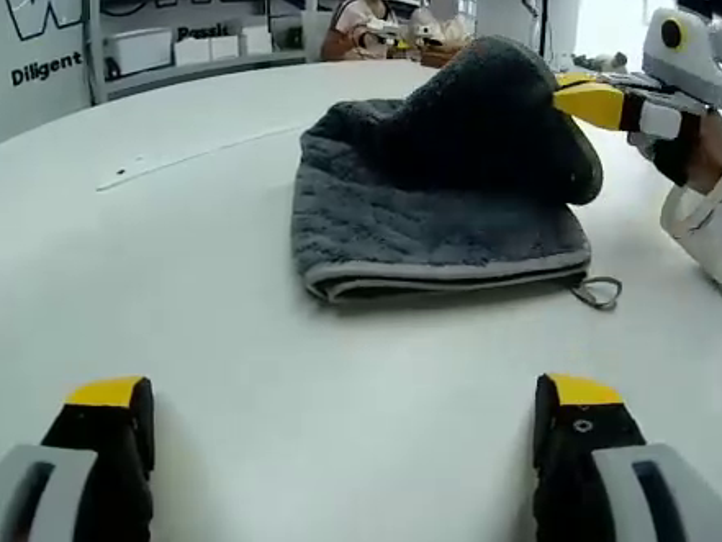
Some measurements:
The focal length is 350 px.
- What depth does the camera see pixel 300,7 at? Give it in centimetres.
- 241.9 cm.
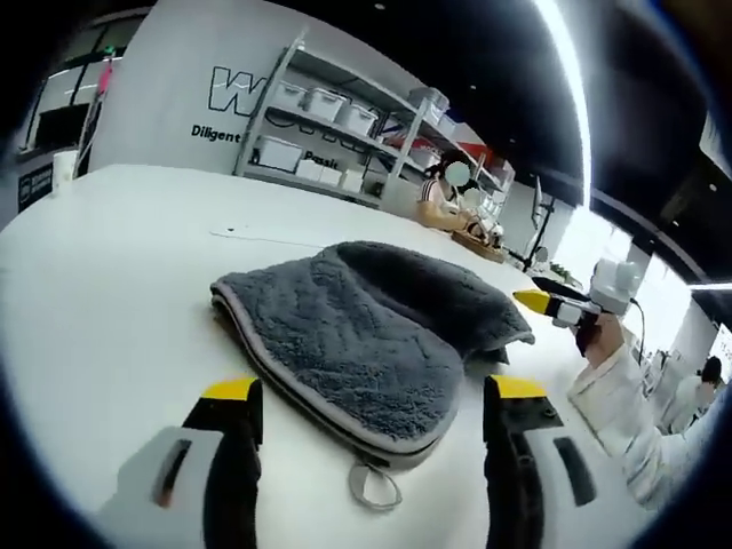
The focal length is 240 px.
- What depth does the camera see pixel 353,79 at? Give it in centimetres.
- 175.7 cm.
